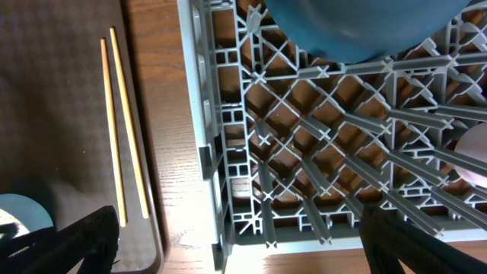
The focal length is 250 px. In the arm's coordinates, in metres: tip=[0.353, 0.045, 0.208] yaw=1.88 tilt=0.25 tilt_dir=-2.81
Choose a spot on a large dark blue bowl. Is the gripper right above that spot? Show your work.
Large dark blue bowl: at (351, 31)
Where the gripper would land: (243, 135)
Gap right in the picture: about 0.088 m
Gap up in the picture: about 0.101 m
Picture right, in the arm's axes = (cos(yaw), sin(yaw)) = (cos(1.88), sin(1.88)) = (-0.304, 0.953)
Picture up, in the arm's axes = (-sin(yaw), cos(yaw)) = (-0.953, -0.304)
Move = gap right * picture right + gap up * picture up = 0.088 * (-0.304, 0.953) + 0.101 * (-0.953, -0.304) = (-0.123, 0.053) m
Target = tip + move = (0.353, 0.045) + (-0.123, 0.053) = (0.230, 0.098) m
Length of the move = sqrt((-0.123)^2 + 0.053^2) = 0.134 m
Lined up (within 0.02 m)? 0.134 >= 0.02, so no
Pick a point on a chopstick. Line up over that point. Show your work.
Chopstick: at (109, 97)
Where the gripper would land: (243, 135)
Gap right in the picture: about -0.162 m
Gap up in the picture: about 0.043 m
Picture right, in the arm's axes = (cos(yaw), sin(yaw)) = (cos(1.88), sin(1.88)) = (-0.304, 0.953)
Picture up, in the arm's axes = (-sin(yaw), cos(yaw)) = (-0.953, -0.304)
Move = gap right * picture right + gap up * picture up = -0.162 * (-0.304, 0.953) + 0.043 * (-0.953, -0.304) = (0.008, -0.167) m
Target = tip + move = (0.353, 0.045) + (0.008, -0.167) = (0.361, -0.122) m
Length of the move = sqrt(0.008^2 + (-0.167)^2) = 0.167 m
Lined up before the move (within 0.02 m)? 0.167 >= 0.02, so no
